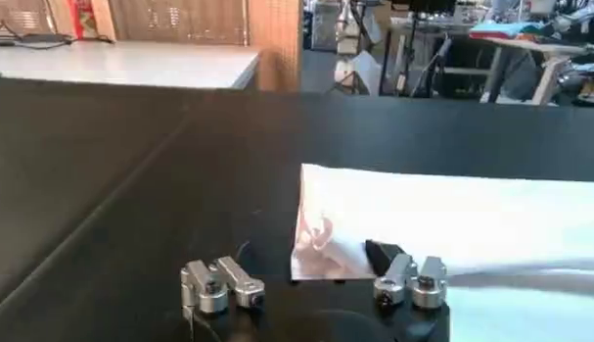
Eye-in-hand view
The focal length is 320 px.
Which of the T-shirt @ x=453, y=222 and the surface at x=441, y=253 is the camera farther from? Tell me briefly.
the T-shirt @ x=453, y=222
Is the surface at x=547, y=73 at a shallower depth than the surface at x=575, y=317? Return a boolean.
False
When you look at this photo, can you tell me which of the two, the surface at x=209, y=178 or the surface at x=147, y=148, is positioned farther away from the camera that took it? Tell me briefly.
the surface at x=147, y=148
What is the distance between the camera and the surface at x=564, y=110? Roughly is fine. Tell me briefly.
Looks like 22 inches.
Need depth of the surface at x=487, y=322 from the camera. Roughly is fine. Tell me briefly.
Somewhere near 7 inches.
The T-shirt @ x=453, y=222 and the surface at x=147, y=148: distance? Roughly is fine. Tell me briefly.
Around 13 inches, point to point.
